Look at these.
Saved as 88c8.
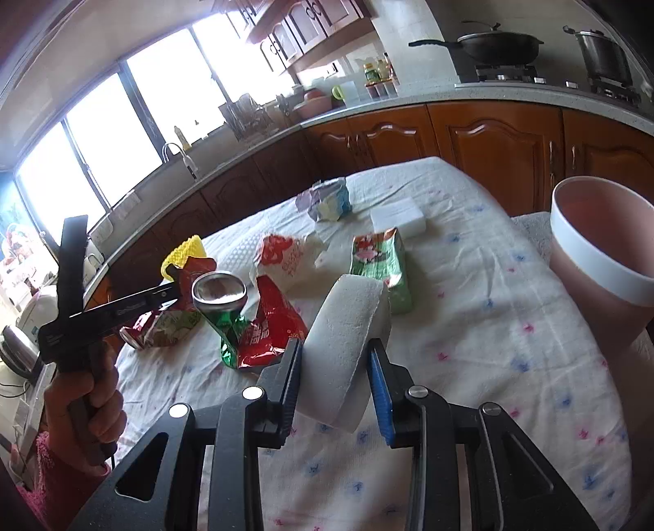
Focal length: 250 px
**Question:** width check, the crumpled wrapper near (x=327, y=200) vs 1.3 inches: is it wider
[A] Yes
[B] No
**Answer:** [A]

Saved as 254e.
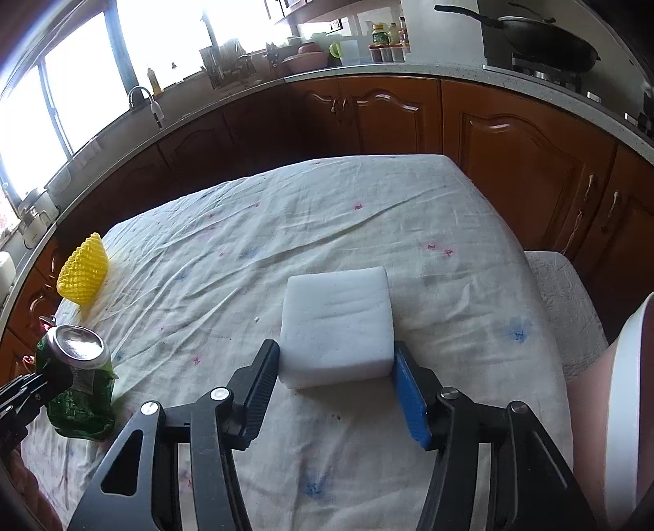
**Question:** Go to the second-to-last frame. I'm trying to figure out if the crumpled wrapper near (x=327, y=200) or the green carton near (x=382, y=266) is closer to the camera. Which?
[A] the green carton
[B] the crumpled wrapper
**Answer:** [A]

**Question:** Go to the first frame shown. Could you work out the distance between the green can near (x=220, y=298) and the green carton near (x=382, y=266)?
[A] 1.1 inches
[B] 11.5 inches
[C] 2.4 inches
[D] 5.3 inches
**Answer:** [D]

